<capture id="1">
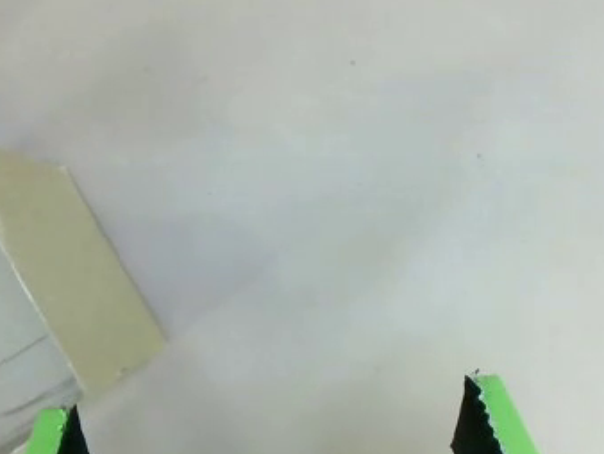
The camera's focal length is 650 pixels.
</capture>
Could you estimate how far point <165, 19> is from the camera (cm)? Roughly 24.6 cm.
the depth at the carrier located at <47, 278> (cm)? Roughly 16.8 cm.
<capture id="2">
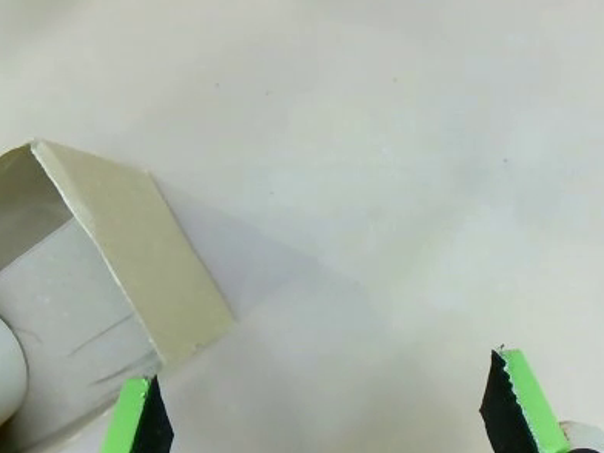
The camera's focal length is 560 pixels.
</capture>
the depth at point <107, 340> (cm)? Roughly 24.5 cm.
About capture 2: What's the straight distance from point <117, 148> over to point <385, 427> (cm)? Roughly 17.6 cm.
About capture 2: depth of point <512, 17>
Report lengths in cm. Roughly 23.5 cm.
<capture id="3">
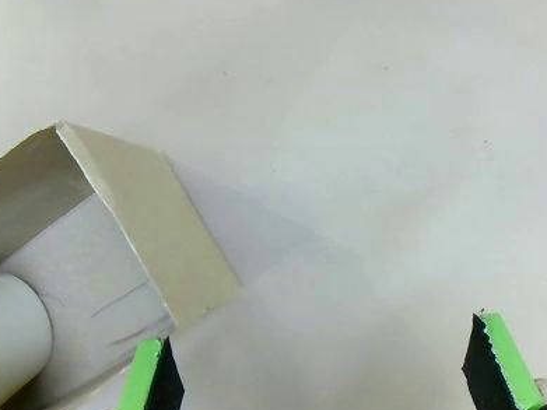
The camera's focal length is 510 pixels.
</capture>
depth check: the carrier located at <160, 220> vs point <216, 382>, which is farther Point <216, 382>.
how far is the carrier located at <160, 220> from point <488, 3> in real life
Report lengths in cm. Roughly 19.2 cm.
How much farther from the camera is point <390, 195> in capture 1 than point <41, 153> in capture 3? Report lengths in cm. 5.6 cm.
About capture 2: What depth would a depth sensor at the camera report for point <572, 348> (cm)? Roughly 22.1 cm.
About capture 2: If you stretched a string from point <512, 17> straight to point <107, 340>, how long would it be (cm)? Roughly 24.0 cm.
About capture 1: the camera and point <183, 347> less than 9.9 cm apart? No.
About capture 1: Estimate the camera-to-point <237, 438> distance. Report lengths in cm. Roughly 23.2 cm.
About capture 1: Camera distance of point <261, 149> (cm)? Roughly 24.1 cm.
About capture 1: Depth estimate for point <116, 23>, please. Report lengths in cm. Roughly 24.7 cm.
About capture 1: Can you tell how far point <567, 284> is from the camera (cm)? Roughly 23.3 cm.
